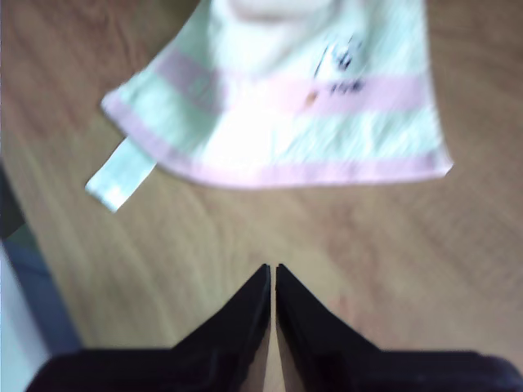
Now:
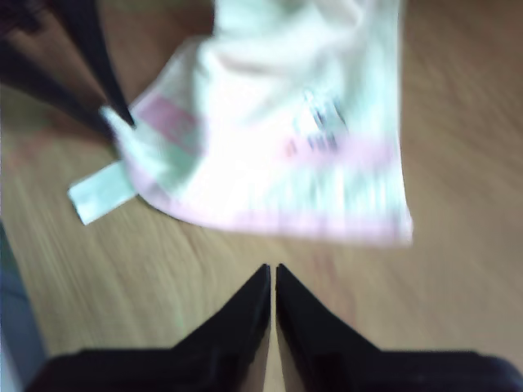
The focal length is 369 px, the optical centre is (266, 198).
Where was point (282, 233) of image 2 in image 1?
[308, 185]
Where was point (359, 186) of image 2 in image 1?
[388, 130]
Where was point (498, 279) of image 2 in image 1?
out of view
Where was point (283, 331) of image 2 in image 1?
on the gripper
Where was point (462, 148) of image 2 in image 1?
[501, 79]
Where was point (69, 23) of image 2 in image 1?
moved
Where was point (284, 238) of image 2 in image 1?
[311, 189]
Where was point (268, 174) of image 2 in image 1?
[290, 126]
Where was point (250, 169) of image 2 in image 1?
[271, 122]
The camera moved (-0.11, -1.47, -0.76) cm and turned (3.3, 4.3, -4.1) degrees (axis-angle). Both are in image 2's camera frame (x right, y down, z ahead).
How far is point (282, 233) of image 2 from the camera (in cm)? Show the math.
Match in image 1: (308, 185)
Lens distortion: small
With the camera's turn undone = (308, 185) rotated by (-3.3, -4.3, 4.1) degrees = (280, 208)
Parallax in y = 208 − 233 = -25 px
Pixels from centre = 208 − 198 = 10 px
Depth = (focal length × move down − pixels from centre × move ahead) ÷ parallax = (369 × (-1.47) − 10 × (-0.76)) ÷ (-25) = (-542.43 − (-7.6)) ÷ (-25) = -534.83 ÷ (-25) = 21.4 cm
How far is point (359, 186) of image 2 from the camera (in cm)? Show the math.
Match in image 1: (388, 130)
Lens distortion: small
With the camera's turn undone = (388, 130) rotated by (-3.3, -4.3, 4.1) degrees = (361, 161)
Parallax in y = 161 − 186 = -25 px
Pixels from centre = 161 − 198 = -37 px
Depth = (focal length × move down − pixels from centre × move ahead) ÷ parallax = (369 × (-1.47) − (-37) × (-0.76)) ÷ (-25) = (-542.43 − 28.12) ÷ (-25) = -570.55 ÷ (-25) = 22.8 cm
